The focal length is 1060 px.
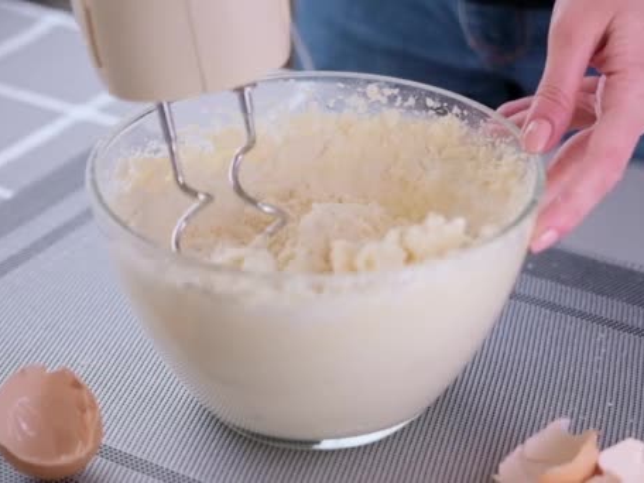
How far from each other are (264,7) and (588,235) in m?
0.47

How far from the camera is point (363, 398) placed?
2.16 ft

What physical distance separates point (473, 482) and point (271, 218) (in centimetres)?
23

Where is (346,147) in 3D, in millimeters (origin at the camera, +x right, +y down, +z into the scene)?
(18, -70, 790)

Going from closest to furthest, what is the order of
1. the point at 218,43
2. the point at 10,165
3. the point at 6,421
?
the point at 218,43
the point at 6,421
the point at 10,165

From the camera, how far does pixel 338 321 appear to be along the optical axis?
1.97ft

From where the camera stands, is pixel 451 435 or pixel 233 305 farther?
pixel 451 435

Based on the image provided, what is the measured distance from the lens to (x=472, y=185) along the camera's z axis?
74cm

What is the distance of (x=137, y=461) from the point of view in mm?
710

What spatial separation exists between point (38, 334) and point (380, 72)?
0.60 metres

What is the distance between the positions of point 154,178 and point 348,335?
221 mm

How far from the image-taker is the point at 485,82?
1.21 m

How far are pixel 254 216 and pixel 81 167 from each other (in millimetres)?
369

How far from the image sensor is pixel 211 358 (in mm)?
649

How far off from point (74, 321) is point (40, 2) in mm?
1285

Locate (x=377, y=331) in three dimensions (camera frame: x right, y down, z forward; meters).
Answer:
(0.03, 0.05, 0.61)

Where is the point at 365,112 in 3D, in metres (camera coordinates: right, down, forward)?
(0.03, -0.10, 0.81)

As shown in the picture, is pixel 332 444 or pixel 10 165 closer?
pixel 332 444

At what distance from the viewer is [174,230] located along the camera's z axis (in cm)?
73

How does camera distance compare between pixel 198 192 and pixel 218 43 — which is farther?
pixel 198 192

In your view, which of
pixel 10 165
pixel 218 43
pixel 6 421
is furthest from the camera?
pixel 10 165

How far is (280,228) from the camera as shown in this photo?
2.36 feet

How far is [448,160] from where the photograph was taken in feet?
2.51
